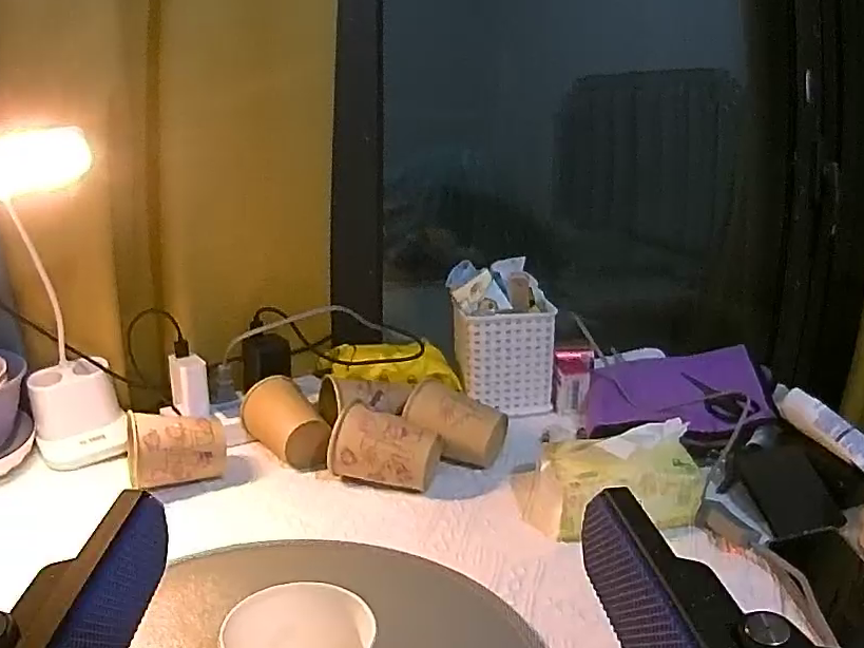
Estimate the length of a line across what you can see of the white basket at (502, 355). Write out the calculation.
Real size ≈ 10.1 cm
Edges: (458, 360), (552, 355)
Size in pixels = √((552 - 458)² + (360 - 355)²) = 94 px
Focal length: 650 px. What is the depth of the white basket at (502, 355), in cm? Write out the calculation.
Depth = focal length × real size / size in pixels = 650 × 10.1 / 94 = 69.8 cm
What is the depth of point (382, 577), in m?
0.435
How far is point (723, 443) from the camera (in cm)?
54.6
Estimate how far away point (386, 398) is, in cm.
62.8
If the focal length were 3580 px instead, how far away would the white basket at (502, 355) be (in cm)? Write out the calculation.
Depth = focal length × real size / size in pixels = 3580 × 10.1 / 94 = 384.7 cm
